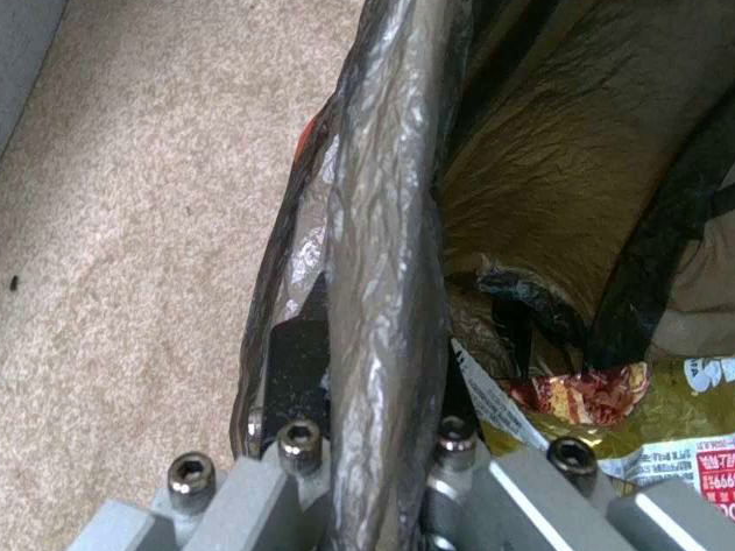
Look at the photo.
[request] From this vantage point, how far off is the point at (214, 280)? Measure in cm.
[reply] 51.5 cm
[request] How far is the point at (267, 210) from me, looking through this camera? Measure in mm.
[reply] 534 mm
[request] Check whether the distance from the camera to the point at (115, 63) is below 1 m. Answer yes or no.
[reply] Yes
